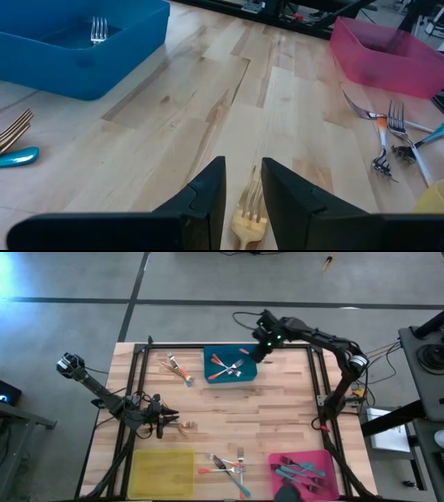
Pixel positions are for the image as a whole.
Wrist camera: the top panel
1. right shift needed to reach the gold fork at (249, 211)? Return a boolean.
True
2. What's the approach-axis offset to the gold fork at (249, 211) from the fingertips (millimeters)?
Roughly 59 millimeters.
